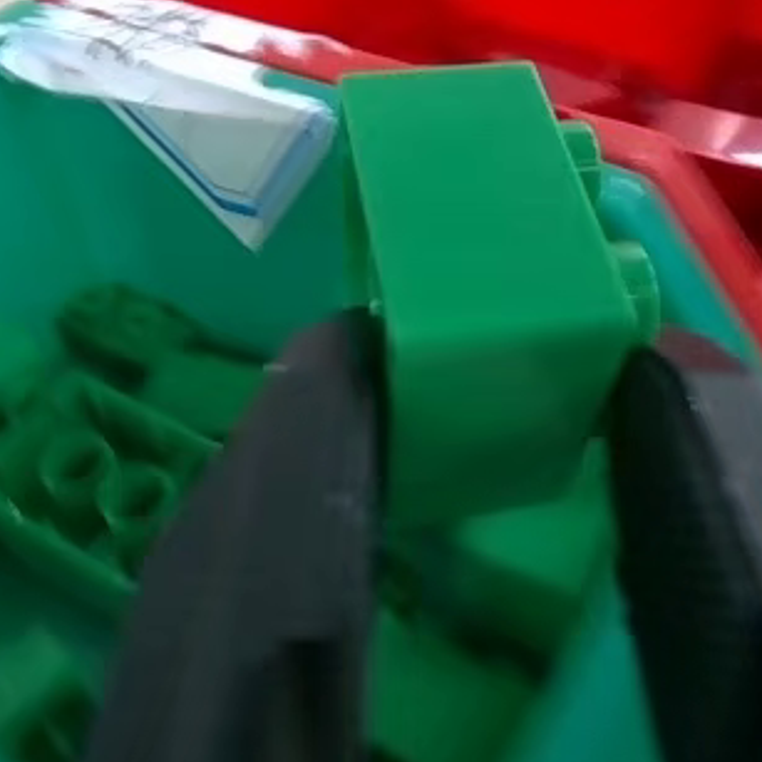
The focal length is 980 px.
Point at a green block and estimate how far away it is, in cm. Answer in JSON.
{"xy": [485, 264], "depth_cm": 8.5}
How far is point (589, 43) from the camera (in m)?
0.280
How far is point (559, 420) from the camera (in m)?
0.092
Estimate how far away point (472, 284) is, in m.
0.084
